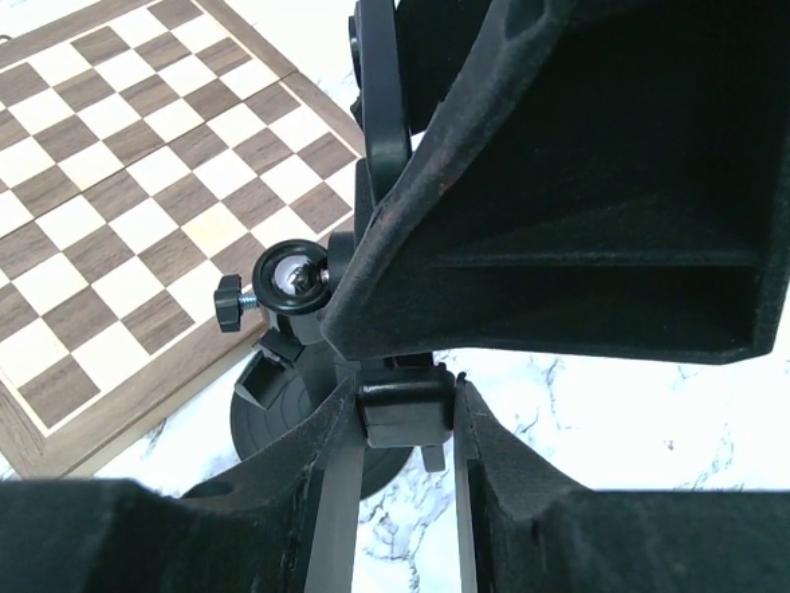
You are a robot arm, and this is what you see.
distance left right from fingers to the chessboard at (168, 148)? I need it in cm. Left: 17.1 cm.
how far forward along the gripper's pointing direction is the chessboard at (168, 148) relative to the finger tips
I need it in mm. 235 mm.
